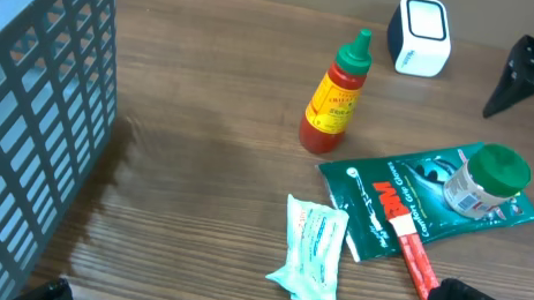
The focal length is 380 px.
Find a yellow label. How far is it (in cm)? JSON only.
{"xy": [329, 112], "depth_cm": 46.9}
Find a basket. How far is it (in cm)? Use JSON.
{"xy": [0, 22], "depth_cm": 18.7}
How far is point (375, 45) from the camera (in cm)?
71.1
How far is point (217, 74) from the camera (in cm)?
58.9
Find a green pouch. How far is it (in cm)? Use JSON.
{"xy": [415, 172], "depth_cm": 52.2}
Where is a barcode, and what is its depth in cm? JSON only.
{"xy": [467, 203], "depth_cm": 47.6}
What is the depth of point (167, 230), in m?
0.425
